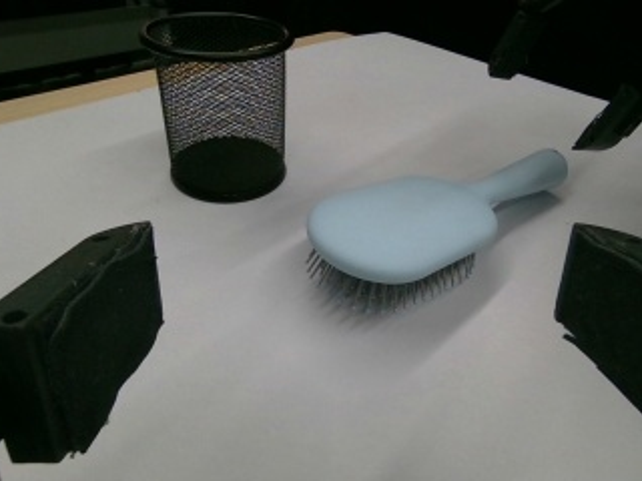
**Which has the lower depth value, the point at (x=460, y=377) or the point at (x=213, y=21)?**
the point at (x=460, y=377)

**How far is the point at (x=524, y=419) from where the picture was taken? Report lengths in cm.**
18.8 cm

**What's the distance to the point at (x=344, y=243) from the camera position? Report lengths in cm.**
20.5 cm

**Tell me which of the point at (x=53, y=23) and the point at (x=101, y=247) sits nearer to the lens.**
the point at (x=101, y=247)

